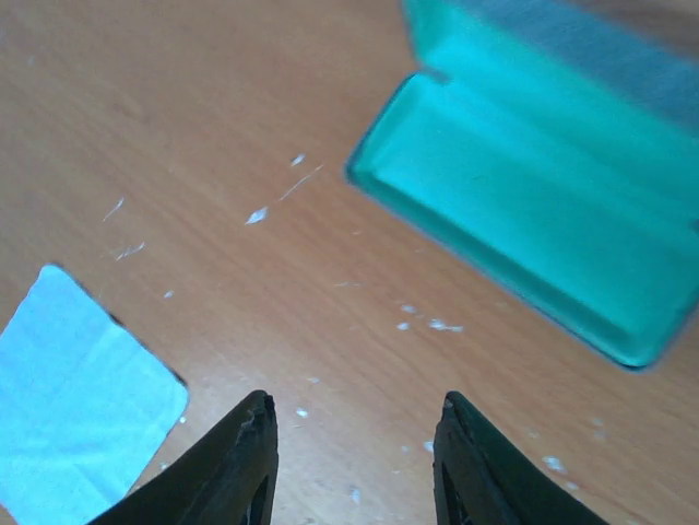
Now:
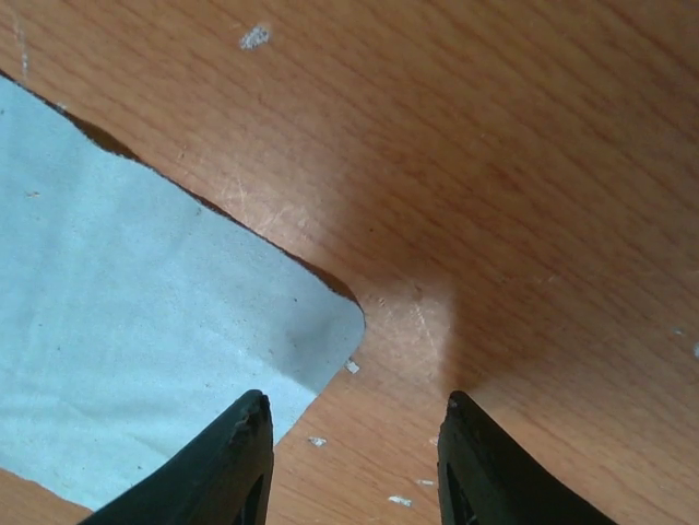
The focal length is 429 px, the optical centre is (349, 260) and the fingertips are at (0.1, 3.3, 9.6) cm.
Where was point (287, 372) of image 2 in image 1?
[156, 423]
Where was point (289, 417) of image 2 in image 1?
[153, 450]
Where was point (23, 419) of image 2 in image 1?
[24, 456]
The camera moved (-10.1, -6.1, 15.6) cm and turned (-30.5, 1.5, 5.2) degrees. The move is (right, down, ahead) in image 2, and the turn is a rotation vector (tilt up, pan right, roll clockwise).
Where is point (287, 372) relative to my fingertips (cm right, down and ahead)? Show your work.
In image 1: (156, 423)
Lens distortion: small
Without the rotation = (156, 423) rotated by (30.5, -1.5, -5.2) degrees = (159, 204)
Shift in y = 204 - 372 = -168 px
Pixels from centre = 204 - 260 = -56 px
Depth = (focal length × move down - pixels from centre × move ahead) / shift = (429 × (-6.1) - (-56) × 15.6) / (-168) = (-2616.9 - (-873.6)) / (-168) = -1743.3 / (-168) = 10.4 cm
Right of the camera = (x - centre x) × depth / focal length = (287 - 349) × 10.4 / 429 = -1.5 cm
Down from the camera = (y - centre y) × depth / focal length = (372 - 260) × 10.4 / 429 = 2.7 cm
Offset = (right, down, depth) - fingertips = (-1.5, 2.7, 10.4) - (0.1, 3.3, 9.6) = (-1.6, -0.6, 0.8) cm
Between the fingers? maybe
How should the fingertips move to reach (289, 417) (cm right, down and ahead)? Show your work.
In image 1: (153, 450)
Lens distortion: small
Without the rotation = (153, 450) rotated by (30.5, -1.5, -5.2) degrees = (164, 227)
Shift in y = 227 - 417 = -190 px
Pixels from centre = 227 - 260 = -33 px
Depth = (focal length × move down - pixels from centre × move ahead) / shift = (429 × (-6.1) - (-33) × 15.6) / (-190) = (-2616.9 - (-514.8)) / (-190) = -2102.1 / (-190) = 11.1 cm
Right of the camera = (x - centre x) × depth / focal length = (289 - 349) × 11.1 / 429 = -1.6 cm
Down from the camera = (y - centre y) × depth / focal length = (417 - 260) × 11.1 / 429 = 4.1 cm
Offset = (right, down, depth) - fingertips = (-1.6, 4.1, 11.1) - (0.1, 3.3, 9.6) = (-1.7, 0.8, 1.5) cm
Between the fingers? maybe
